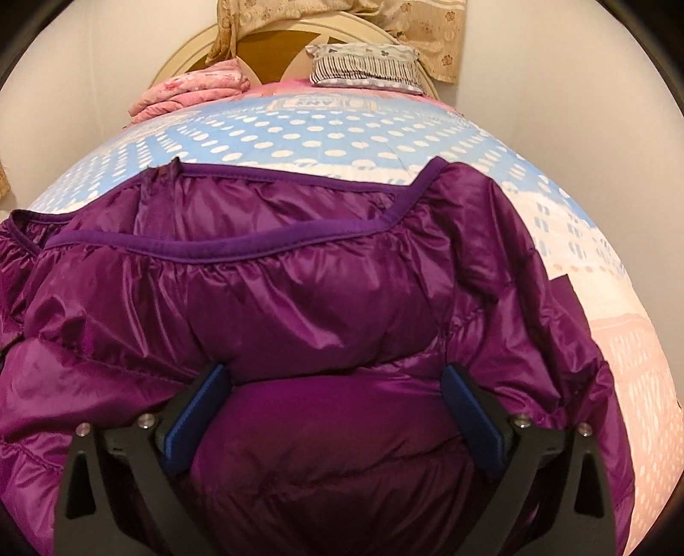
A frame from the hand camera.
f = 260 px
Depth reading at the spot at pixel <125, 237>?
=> 9.4 centimeters
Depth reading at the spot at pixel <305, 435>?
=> 7.9 centimeters
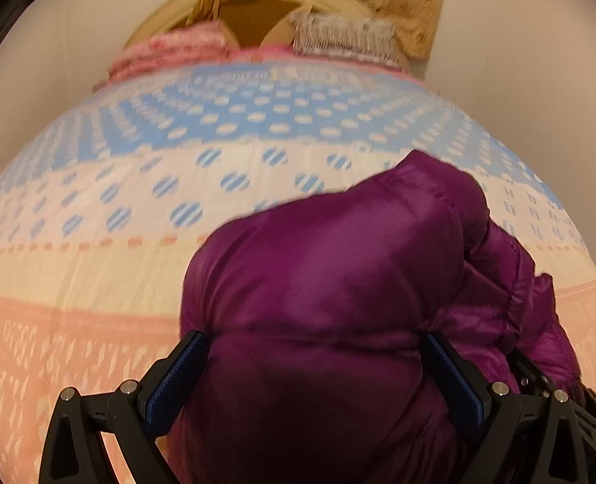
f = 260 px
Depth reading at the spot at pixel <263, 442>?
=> 6.8 centimeters
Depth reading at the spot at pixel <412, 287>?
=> 9.1 centimeters
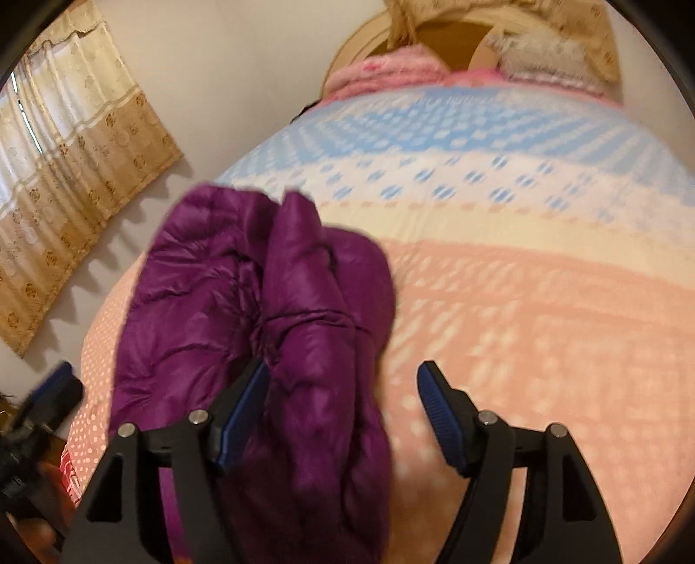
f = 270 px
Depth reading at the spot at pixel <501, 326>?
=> 17.3 centimeters
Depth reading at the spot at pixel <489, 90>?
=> 61.7 centimeters
